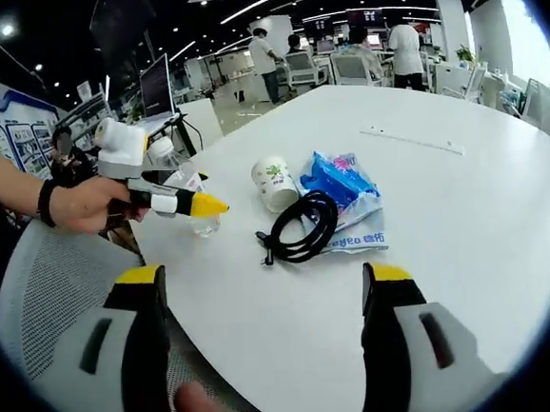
Width of the paper cup please. Use a full sentence.
Answer: The real-world width of the paper cup is close to 5.2 centimetres.
What depth would a depth sensor at the camera report for the bottle? Use a full sentence.
Answer: The z-distance from the camera to the bottle is 27.0 centimetres.
Please tell me how long the paper cup is. Use a full sentence.
Answer: Lengthwise, the paper cup comes in at around 8.9 centimetres.
Could you estimate how far the paper cup is from the camera? Use a full sentence.
Answer: The paper cup has a depth from the camera of 31.2 centimetres.
